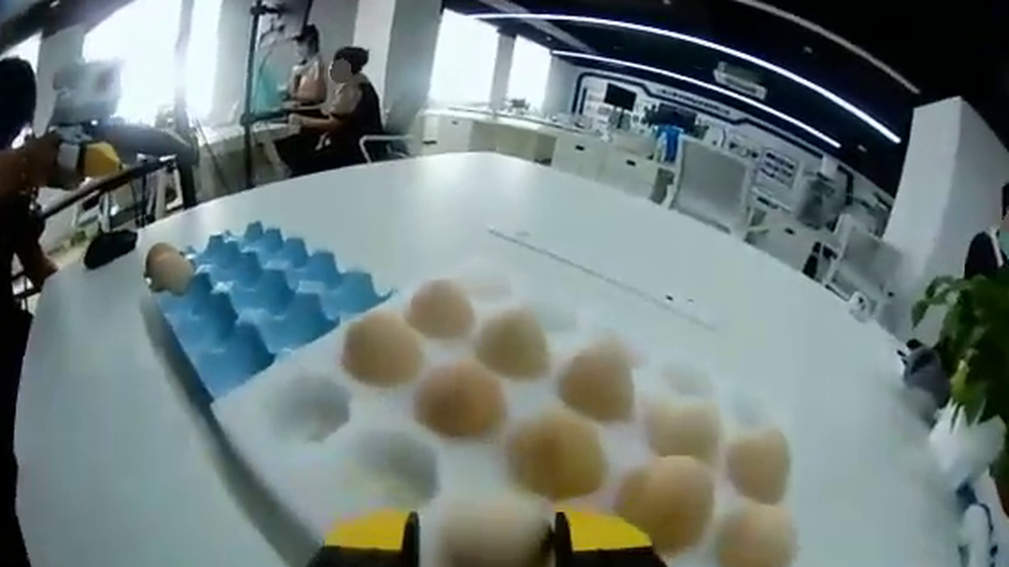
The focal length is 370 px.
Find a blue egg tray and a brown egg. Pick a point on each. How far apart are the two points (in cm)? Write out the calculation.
Blue egg tray: pixel (263, 296), depth ≈ 23.6 cm
Brown egg: pixel (382, 355), depth ≈ 18.3 cm
Difference in the image plane ≈ 11.8 cm
Depth difference = 23.6 − 18.3 = 5.3 cm
Straight-line distance = √(difference in the image plane² + depth difference²) = √(11.8² + 5.3²) = 12.9 cm
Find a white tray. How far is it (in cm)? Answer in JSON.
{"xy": [334, 447], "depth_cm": 14.6}
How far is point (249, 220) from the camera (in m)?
0.42
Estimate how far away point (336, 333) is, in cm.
20.4
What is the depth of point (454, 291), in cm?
22.5
